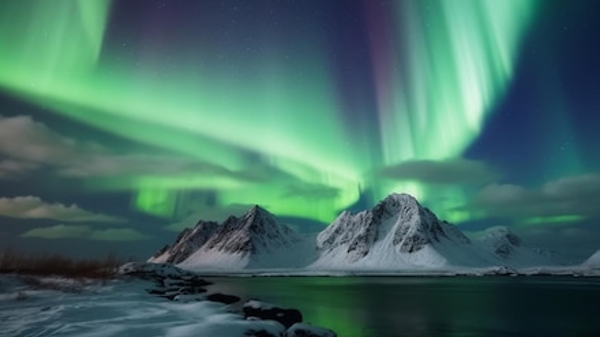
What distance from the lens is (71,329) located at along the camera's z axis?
54.9 ft

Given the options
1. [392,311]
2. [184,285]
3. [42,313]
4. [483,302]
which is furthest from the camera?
[184,285]

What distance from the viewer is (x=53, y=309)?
72.4 ft

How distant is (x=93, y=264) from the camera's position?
54.5 m

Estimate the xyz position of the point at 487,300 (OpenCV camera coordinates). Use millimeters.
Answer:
(27323, 19248, 59215)

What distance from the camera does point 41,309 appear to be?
22321 millimetres

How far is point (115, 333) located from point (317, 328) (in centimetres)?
838

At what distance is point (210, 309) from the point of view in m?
26.5

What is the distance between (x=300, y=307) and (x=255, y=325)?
30.3 meters

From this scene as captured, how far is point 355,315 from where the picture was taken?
39.1m

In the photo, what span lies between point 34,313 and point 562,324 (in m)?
36.1

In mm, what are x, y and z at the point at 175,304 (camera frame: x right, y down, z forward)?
(-8210, 9109, 28849)

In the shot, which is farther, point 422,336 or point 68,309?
point 422,336

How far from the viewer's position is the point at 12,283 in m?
32.1

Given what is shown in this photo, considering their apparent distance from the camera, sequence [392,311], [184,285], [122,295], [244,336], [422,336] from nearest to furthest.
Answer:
1. [244,336]
2. [422,336]
3. [122,295]
4. [392,311]
5. [184,285]

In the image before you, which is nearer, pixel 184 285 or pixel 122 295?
pixel 122 295

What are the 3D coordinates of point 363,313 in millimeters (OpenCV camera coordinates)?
(6443, 14417, 41626)

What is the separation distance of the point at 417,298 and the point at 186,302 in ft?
144

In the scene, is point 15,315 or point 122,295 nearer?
point 15,315

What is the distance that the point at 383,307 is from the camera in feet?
157

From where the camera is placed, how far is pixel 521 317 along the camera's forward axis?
38079 mm

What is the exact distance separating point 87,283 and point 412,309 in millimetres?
32666

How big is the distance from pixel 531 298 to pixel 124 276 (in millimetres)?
60392
